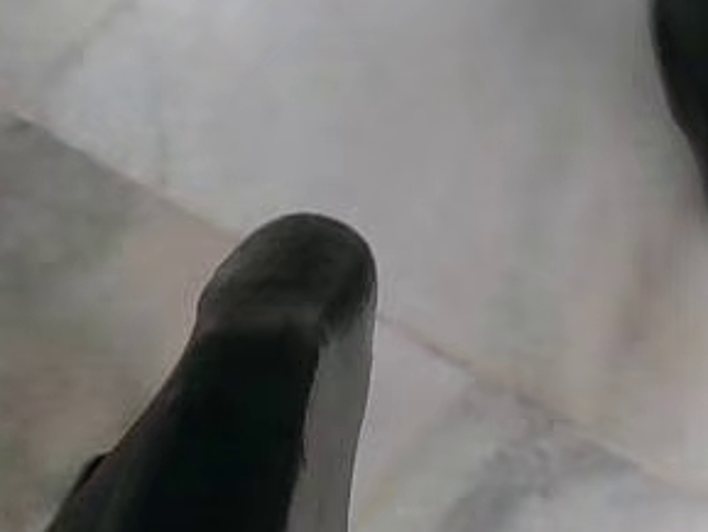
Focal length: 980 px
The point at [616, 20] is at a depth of 58.0 cm.
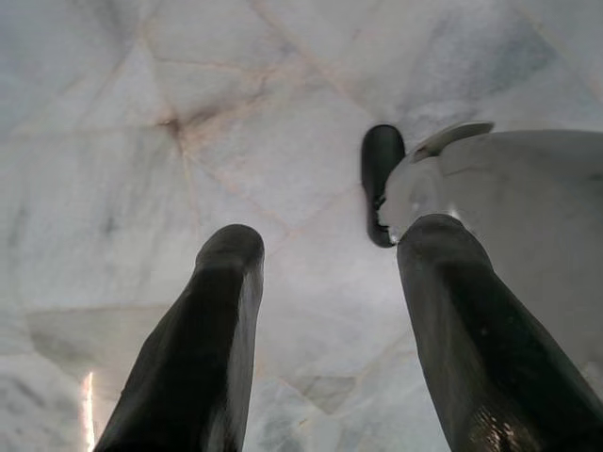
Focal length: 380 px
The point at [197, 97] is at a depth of 57.8 cm.
